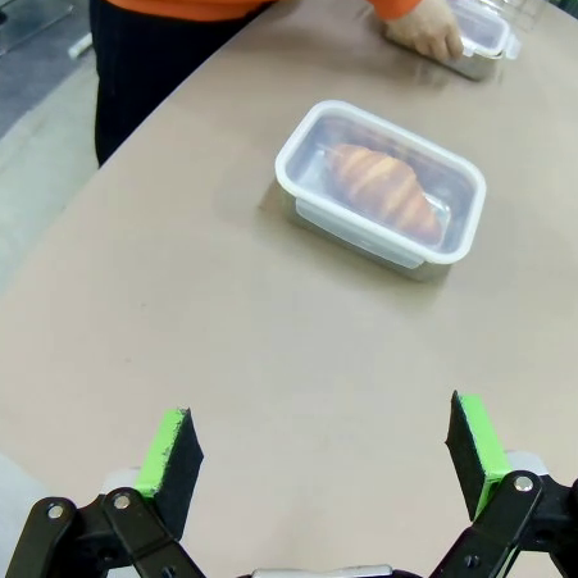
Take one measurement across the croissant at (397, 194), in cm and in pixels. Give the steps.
True span ~ 12.3 cm
Edges: (328, 162), (435, 213)
Span in the image = sqrt((435 - 328)**2 + (213 - 162)**2) = 119 px
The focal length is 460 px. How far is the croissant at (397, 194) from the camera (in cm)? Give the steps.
Distance from the camera = focal length * true span / span in the image = 460 * 12.3 / 119 = 47.5 cm
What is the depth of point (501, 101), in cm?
60.2
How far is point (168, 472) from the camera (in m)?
0.111
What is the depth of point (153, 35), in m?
0.554
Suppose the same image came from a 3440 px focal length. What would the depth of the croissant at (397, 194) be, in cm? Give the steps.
Distance from the camera = focal length * true span / span in the image = 3440 * 12.3 / 119 = 355.6 cm
